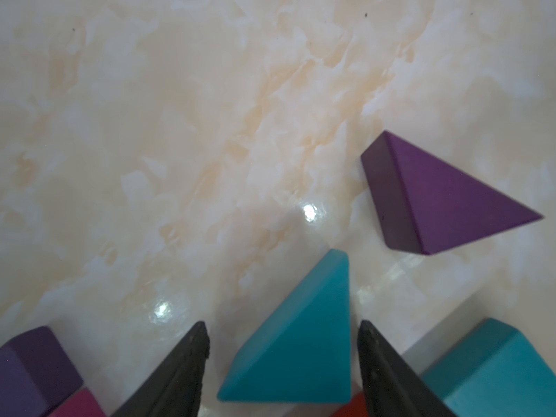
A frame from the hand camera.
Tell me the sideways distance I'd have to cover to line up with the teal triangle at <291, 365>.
right: 0.2cm
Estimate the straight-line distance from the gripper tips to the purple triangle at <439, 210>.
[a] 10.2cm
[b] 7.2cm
[b] 7.2cm
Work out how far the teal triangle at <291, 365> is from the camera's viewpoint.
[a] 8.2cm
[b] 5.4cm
[a] 8.2cm
